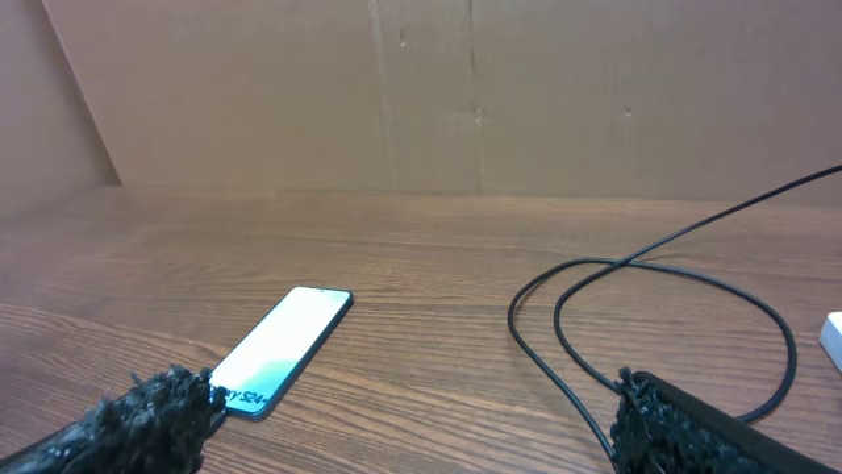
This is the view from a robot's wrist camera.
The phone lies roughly 12.0 inches from the fingertips.
